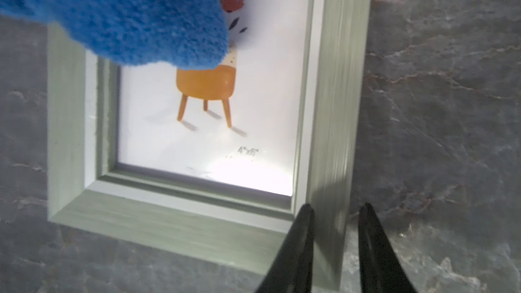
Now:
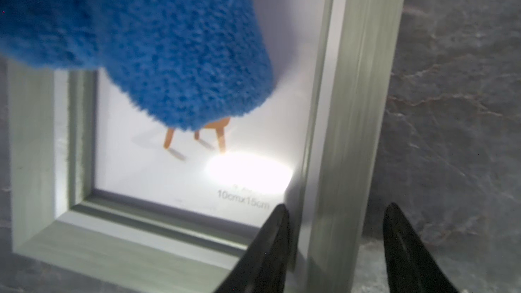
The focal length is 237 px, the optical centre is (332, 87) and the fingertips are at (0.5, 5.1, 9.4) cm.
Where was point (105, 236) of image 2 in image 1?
[127, 200]
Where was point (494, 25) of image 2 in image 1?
[461, 9]
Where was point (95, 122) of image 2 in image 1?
[119, 103]
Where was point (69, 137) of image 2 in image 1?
[97, 113]
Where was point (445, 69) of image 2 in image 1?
[420, 49]
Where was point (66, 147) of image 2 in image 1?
[94, 122]
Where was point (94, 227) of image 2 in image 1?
[118, 193]
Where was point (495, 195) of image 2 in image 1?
[470, 164]
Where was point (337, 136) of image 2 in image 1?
[323, 113]
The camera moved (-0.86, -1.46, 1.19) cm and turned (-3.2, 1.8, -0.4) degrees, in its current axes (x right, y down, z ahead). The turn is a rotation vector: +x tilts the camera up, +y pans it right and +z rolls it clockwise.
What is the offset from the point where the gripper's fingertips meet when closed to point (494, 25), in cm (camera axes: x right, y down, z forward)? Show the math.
Match in image 1: (461, 9)
Lens distortion: small
Corrected for the turn = (461, 9) rotated by (3.2, -1.8, 0.4) degrees = (455, -4)
Parallax in x = 455 - 494 = -39 px
Pixels from centre = 455 - 332 = 123 px
Depth = (focal length × move right - pixels from centre × move ahead) / parallax = (237 × (-0.86) - 123 × 1.19) / (-39) = (-203.82 - 146.37) / (-39) = -350.19 / (-39) = 9.0 cm
Right of the camera ≈ 6.1 cm
Down from the camera ≈ -2.2 cm
Offset = (right, down, depth) - fingertips = (6.1, -2.2, 9.0) - (0.5, 5.1, 9.4) = (5.6, -7.3, -0.4) cm
Between the fingers? no
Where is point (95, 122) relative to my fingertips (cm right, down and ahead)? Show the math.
Match in image 1: (119, 103)
Lens distortion: small
Corrected for the turn = (119, 103) rotated by (3.2, -1.8, 0.4) degrees = (106, 88)
Parallax in y = 88 - 122 = -34 px
Pixels from centre = 88 - 87 = 1 px
Depth = (focal length × move down - pixels from centre × move ahead) / parallax = (237 × (-1.46) - 1 × 1.19) / (-34) = (-346.02 - 1.19) / (-34) = -347.21 / (-34) = 10.2 cm
Right of the camera = (x - centre x) × depth / focal length = (95 - 332) × 10.2 / 237 = -10.2 cm
Down from the camera = (y - centre y) × depth / focal length = (122 - 87) × 10.2 / 237 = 1.5 cm
Offset = (right, down, depth) - fingertips = (-10.2, 1.5, 10.2) - (0.5, 5.1, 9.4) = (-10.7, -3.6, 0.8) cm
Between the fingers? no
